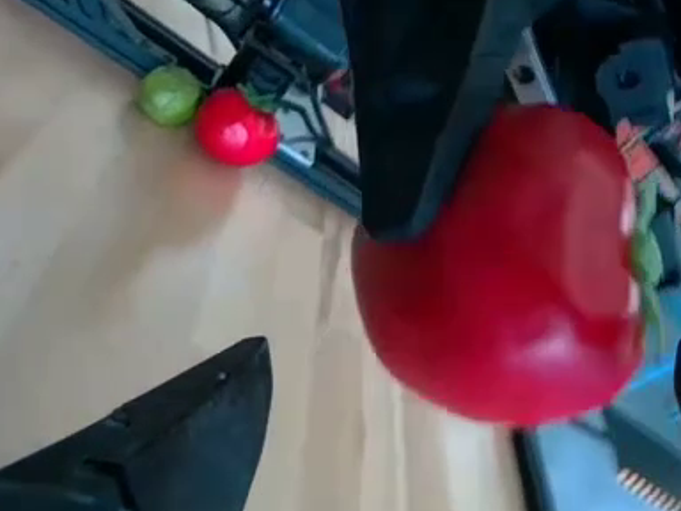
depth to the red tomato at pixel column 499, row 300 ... 96 mm.
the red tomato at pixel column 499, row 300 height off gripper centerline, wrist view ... Up by 18 mm.
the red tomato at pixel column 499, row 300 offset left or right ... Right by 3 mm.
